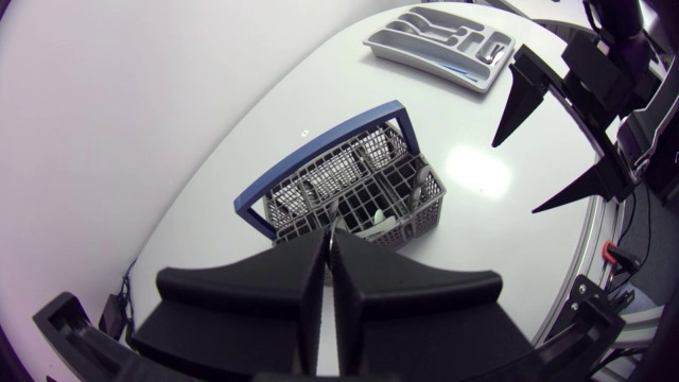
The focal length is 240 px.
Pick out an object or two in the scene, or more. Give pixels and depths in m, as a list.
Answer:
- flat light-grey drawer organizer (440,48): 0.495 m

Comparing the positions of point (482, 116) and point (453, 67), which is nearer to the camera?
point (482, 116)

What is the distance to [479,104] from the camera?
0.424 m

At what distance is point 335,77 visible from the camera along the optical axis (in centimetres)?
63.6

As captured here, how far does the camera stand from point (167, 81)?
0.500m

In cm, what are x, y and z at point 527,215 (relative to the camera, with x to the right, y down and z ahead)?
(32.3, 7.0, 28.9)

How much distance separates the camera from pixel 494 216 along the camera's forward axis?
0.315 metres

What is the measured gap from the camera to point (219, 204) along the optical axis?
55.8 centimetres

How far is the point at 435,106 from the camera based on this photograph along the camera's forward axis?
463 millimetres

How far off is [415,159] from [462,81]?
0.290m

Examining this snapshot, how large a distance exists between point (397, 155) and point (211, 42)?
0.582 meters

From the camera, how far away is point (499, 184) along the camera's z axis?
0.335 meters

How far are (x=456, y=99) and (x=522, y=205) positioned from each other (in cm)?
26.5

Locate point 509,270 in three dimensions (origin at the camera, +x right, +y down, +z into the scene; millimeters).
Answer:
(271, 146, 265)

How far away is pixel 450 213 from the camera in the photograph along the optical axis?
0.349m

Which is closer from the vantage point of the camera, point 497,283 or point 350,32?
point 497,283

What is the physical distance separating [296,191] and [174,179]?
53.0 centimetres

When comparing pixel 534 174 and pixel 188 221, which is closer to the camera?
pixel 534 174
